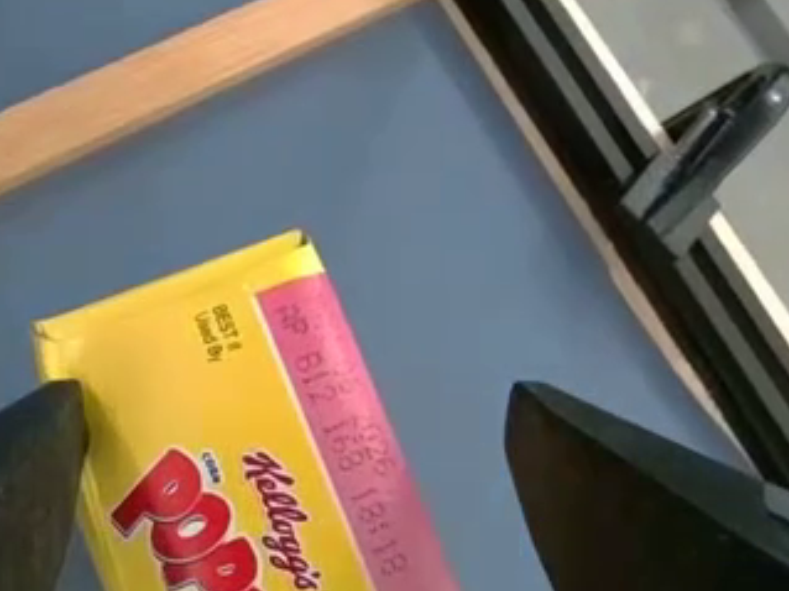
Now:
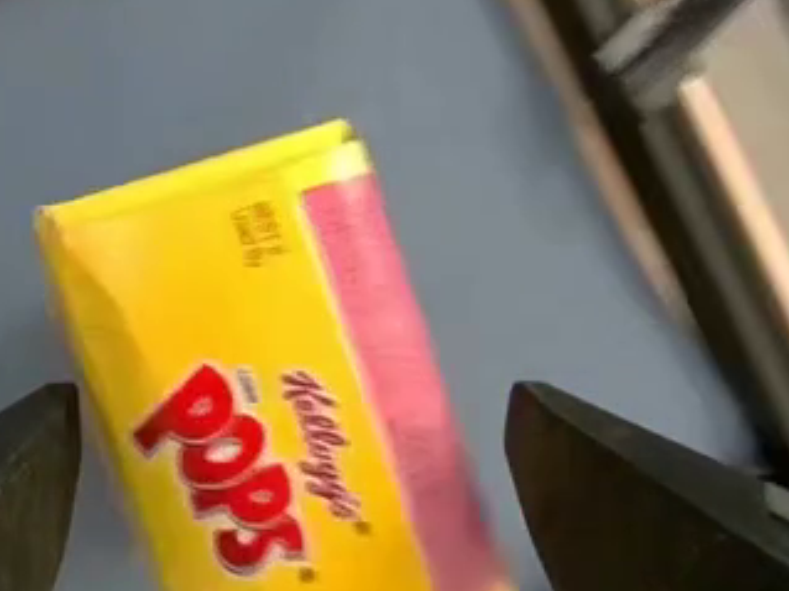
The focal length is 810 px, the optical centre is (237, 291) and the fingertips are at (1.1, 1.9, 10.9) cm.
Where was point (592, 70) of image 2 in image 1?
[619, 216]
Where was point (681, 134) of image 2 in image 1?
[713, 270]
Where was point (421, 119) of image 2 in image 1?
[445, 268]
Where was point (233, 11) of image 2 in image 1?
[264, 188]
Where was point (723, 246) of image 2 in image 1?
[767, 374]
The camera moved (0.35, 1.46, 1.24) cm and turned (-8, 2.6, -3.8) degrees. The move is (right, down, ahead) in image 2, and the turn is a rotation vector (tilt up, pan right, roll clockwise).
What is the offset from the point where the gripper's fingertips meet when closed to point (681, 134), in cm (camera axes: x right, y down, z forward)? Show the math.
Match in image 1: (713, 270)
Lens distortion: small
Without the rotation = (713, 270) rotated by (8, -2.6, 3.8) degrees = (674, 188)
Shift in y = 188 − 134 = 54 px
Pixels from centre = 188 − 291 = -103 px
Depth = (focal length × move down − pixels from centre × move ahead) ÷ shift = (810 × 1.46 − (-103) × 1.24) ÷ 54 = (1182.6 − (-127.72)) ÷ 54 = 1310.32 ÷ 54 = 24.3 cm
Right of the camera ≈ 13.5 cm
Down from the camera ≈ -4.7 cm
From the fingertips = (right, down, depth) − fingertips = (13.5, -4.7, 24.3) − (1.1, 1.9, 10.9) = (12.4, -6.6, 13.4) cm
Is that point where the fingertips would close? no
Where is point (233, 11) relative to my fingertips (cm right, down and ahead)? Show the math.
Match in image 1: (264, 188)
Lens distortion: small
Without the rotation = (264, 188) rotated by (8, -2.6, 3.8) degrees = (238, 71)
Shift in y = 71 − 11 = 60 px
Pixels from centre = 71 − 291 = -220 px
Depth = (focal length × move down − pixels from centre × move ahead) ÷ shift = (810 × 1.46 − (-220) × 1.24) ÷ 60 = (1182.6 − (-272.8)) ÷ 60 = 1455.4 ÷ 60 = 24.3 cm
Right of the camera = (x − centre x) × depth ÷ focal length = (233 − 237) × 24.3 ÷ 810 = -0.1 cm
Down from the camera = (y − centre y) × depth ÷ focal length = (11 − 291) × 24.3 ÷ 810 = -8.4 cm
From the fingertips = (right, down, depth) − fingertips = (-0.1, -8.4, 24.3) − (1.1, 1.9, 10.9) = (-1.2, -10.3, 13.4) cm
Is that point where the fingertips would close? no
